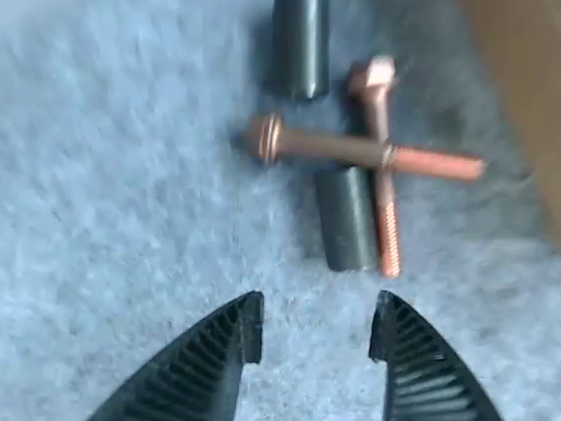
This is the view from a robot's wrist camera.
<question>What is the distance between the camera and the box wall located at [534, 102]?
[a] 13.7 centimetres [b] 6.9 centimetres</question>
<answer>a</answer>
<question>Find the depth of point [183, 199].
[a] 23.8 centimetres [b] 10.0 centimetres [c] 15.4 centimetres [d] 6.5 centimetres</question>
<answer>c</answer>
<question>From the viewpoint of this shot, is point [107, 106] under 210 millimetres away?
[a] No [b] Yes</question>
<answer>b</answer>
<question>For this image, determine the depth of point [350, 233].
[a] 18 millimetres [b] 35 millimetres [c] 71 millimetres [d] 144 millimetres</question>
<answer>d</answer>
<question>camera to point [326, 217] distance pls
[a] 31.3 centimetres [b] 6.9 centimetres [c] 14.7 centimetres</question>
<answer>c</answer>
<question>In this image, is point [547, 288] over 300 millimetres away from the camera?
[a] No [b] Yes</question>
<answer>a</answer>
